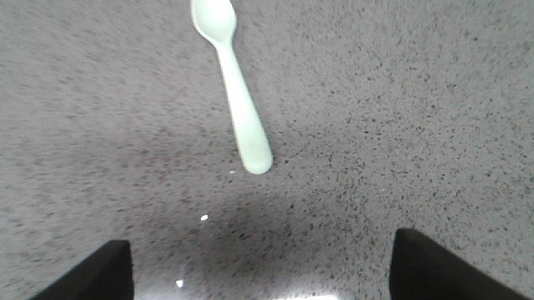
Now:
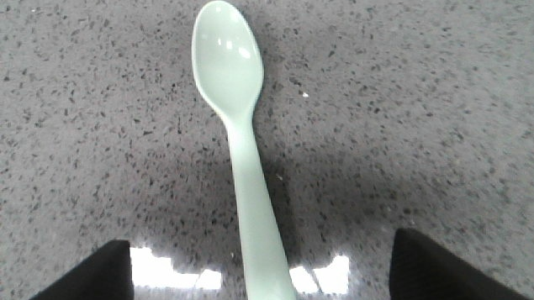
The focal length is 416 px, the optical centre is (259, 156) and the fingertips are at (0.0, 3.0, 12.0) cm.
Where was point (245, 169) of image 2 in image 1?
[232, 74]
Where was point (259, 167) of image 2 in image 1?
[241, 77]
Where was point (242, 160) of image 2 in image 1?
[229, 68]
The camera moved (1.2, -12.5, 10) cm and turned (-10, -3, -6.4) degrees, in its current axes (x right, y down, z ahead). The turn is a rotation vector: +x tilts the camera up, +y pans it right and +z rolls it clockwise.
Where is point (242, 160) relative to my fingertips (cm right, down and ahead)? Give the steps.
Match in image 1: (229, 68)
Lens distortion: small
Without the rotation = (229, 68) rotated by (10, 3, 6.4) degrees = (265, -13)
Disparity in y = -13 − 160 = -173 px
Pixels from centre = -13 − 156 = -169 px
Depth = (focal length × move down − pixels from centre × move ahead) ÷ disparity = (416 × (-12.5) − (-169) × 10) ÷ (-173) = (-5200 − (-1690)) ÷ (-173) = -3510 ÷ (-173) = 20.3 cm
Right of the camera = (x − centre x) × depth ÷ focal length = (242 − 259) × 20.3 ÷ 416 = -0.8 cm
Down from the camera = (y − centre y) × depth ÷ focal length = (160 − 156) × 20.3 ÷ 416 = 0.2 cm
From the fingertips = (right, down, depth) − fingertips = (-0.8, 0.2, 20.3) − (0.0, 3.0, 12.0) = (-0.8, -2.8, 8.3) cm
If I closed now, would that point be between the fingertips? no
